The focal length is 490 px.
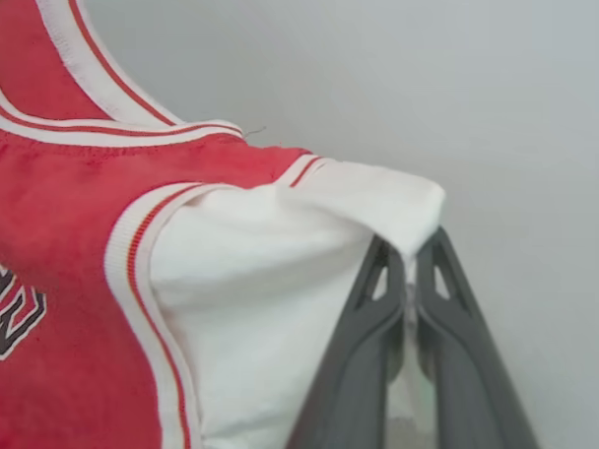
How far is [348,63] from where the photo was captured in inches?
15.16

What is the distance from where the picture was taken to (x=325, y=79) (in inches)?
15.78

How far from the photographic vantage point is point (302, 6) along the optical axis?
397 mm

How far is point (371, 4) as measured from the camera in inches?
14.36

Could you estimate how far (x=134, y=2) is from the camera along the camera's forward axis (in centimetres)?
48.9
